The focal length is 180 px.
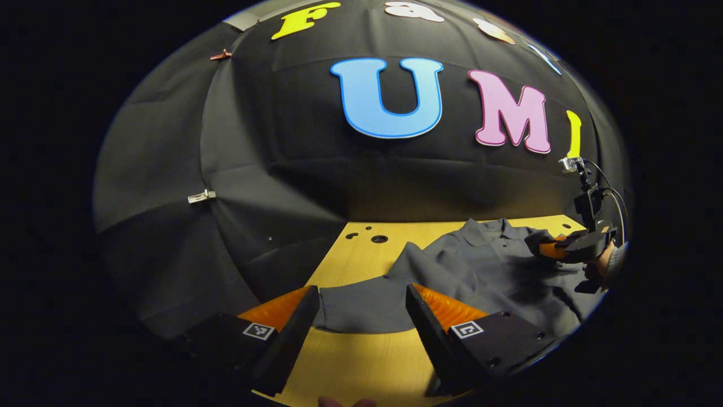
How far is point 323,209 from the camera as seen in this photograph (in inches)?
26.36

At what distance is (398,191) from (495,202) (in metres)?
0.377

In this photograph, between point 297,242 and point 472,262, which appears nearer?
point 472,262

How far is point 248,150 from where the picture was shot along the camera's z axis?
19.76 inches

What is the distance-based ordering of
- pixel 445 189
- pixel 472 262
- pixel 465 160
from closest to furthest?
pixel 472 262
pixel 465 160
pixel 445 189

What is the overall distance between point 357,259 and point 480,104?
0.644 metres

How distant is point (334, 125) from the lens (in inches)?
18.67

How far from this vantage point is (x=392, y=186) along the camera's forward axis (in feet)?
1.887

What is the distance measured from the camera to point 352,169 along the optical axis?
552 millimetres

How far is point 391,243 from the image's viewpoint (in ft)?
1.748

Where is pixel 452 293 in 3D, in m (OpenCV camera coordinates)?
(0.179, 0.191, 0.281)

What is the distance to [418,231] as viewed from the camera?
595 millimetres

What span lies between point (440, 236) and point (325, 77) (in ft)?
2.157

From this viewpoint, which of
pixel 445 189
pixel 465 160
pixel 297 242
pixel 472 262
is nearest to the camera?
pixel 472 262

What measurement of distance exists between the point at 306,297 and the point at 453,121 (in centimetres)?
56.5

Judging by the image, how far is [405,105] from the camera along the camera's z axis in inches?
16.41

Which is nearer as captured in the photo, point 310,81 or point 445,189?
point 310,81

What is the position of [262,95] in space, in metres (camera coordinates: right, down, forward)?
(-0.322, -0.415, 0.419)

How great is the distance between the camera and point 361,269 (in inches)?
16.46

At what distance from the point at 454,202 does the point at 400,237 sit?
9.43 inches

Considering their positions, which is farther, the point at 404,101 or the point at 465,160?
the point at 465,160

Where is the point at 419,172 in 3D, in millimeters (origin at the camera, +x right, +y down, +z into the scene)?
(184, -121, 529)

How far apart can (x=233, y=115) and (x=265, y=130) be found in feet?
0.480
